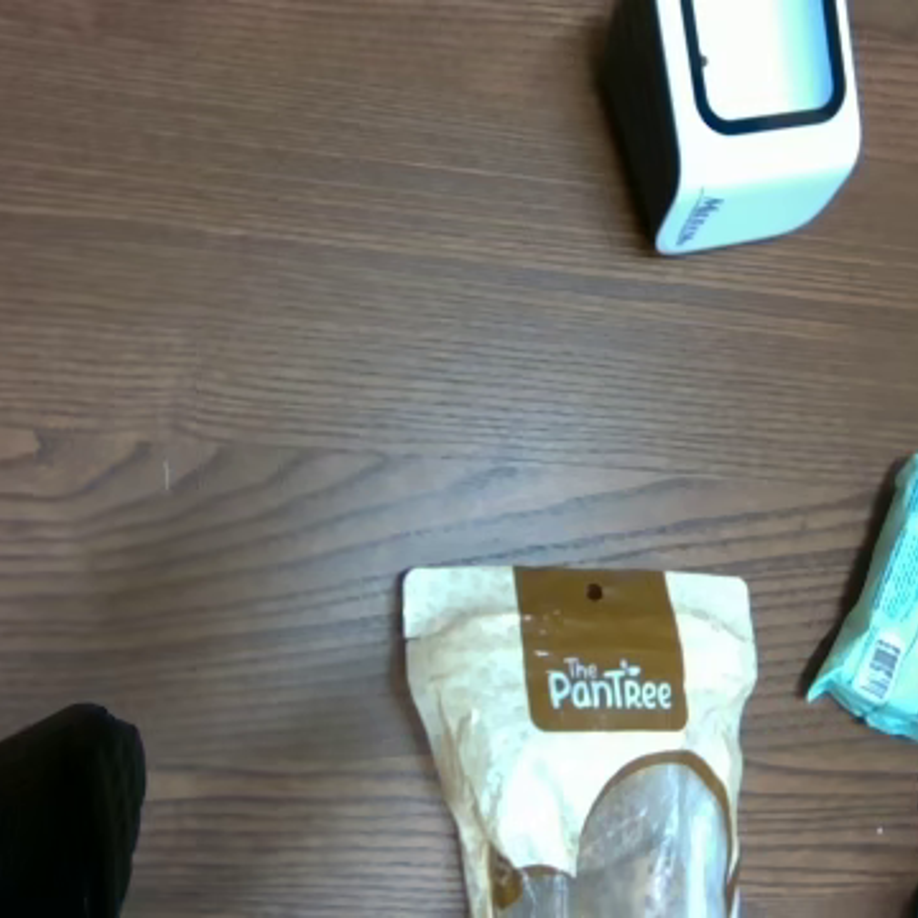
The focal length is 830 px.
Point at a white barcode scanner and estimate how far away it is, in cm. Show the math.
Location: (730, 85)
Opposite edges: (614, 131), (855, 103)
Apparent size = √((855 − 614)² + (131 − 103)²) = 243 px
Actual size ≈ 10.4 cm
Depth = focal length × actual size ÷ apparent size = 830 × 10.4 ÷ 243 = 35.5 cm
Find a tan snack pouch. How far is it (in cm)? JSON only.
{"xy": [582, 666], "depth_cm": 31.6}
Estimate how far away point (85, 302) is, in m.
0.325
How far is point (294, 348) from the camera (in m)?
0.342
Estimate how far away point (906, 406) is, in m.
0.408
